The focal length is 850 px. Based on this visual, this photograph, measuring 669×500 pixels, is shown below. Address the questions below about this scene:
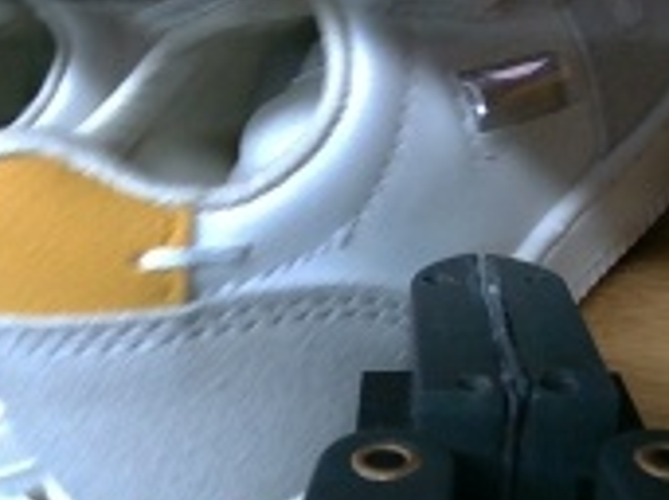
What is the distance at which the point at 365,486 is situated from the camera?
0.219ft

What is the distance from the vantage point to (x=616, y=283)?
5.64 inches

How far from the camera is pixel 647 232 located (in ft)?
0.488

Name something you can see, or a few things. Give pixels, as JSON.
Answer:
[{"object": "shoes", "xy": [264, 173]}]

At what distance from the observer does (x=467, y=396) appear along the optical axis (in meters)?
0.075

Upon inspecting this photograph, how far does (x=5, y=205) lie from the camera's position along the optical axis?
106 millimetres

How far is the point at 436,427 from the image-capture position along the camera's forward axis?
76 mm

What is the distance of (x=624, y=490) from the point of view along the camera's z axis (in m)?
0.065
